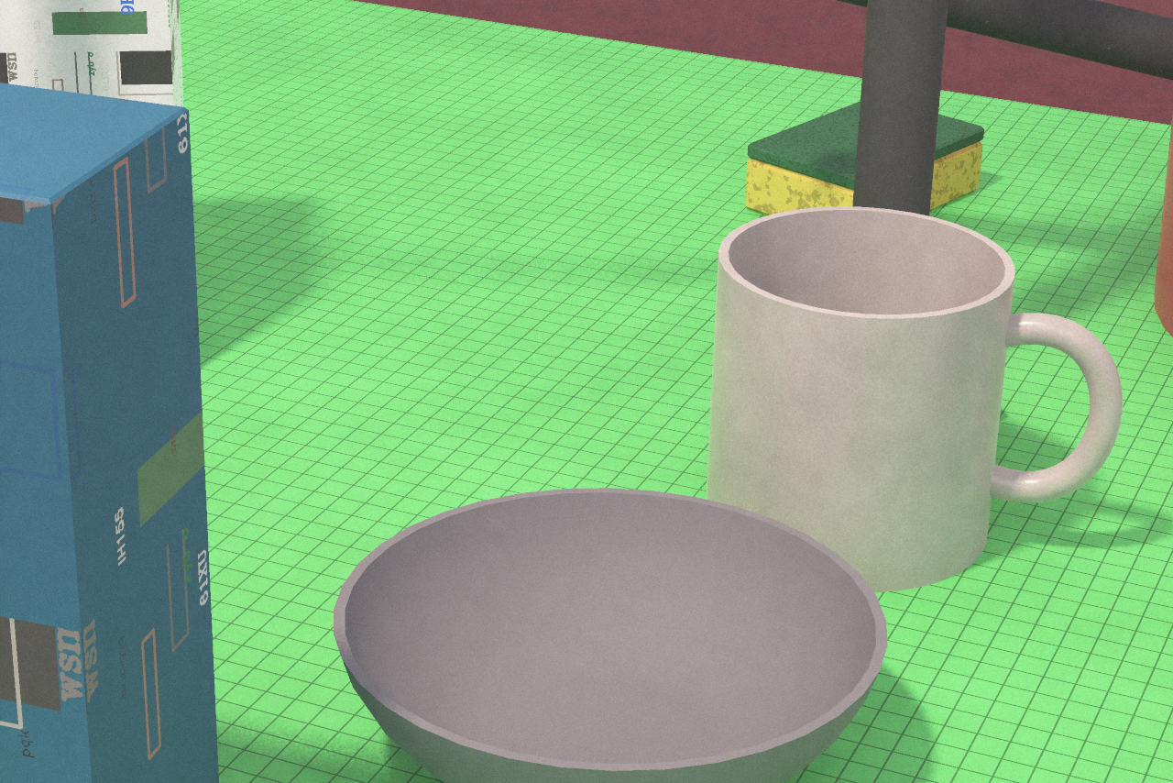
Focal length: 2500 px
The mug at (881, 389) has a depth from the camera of 735 mm.
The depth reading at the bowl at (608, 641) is 719 mm.
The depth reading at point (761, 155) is 1040 mm.
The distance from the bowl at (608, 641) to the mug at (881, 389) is 109 mm.
